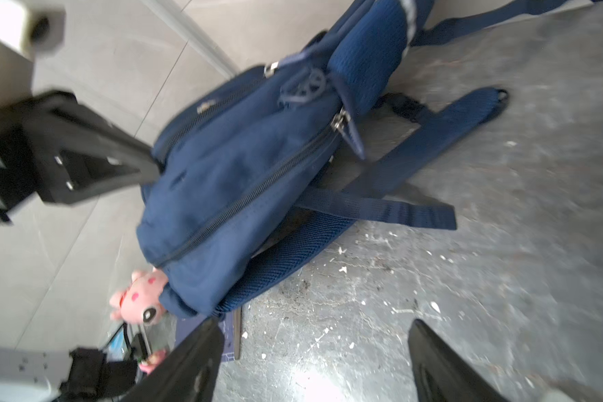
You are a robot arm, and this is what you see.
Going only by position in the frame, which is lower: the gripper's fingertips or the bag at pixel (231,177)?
the gripper's fingertips
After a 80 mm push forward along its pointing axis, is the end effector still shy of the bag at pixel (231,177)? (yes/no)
yes
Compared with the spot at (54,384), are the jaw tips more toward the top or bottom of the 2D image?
top
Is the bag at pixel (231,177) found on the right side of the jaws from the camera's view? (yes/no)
no
